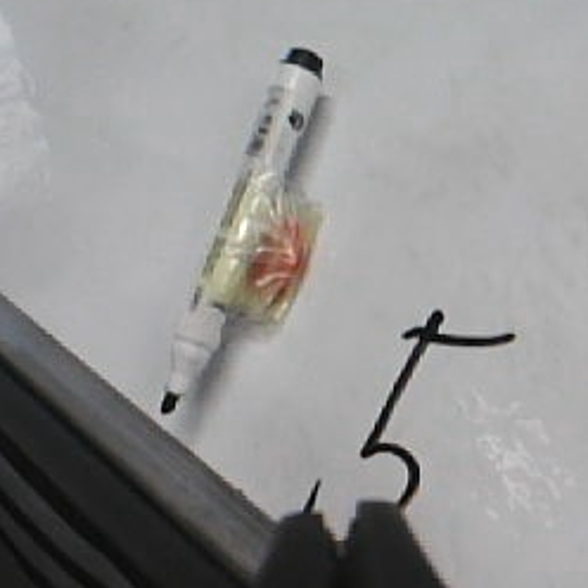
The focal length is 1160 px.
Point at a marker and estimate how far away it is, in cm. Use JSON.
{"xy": [280, 126], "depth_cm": 38.3}
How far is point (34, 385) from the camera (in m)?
0.46
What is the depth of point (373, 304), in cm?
36.6
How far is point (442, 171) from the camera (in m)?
0.37
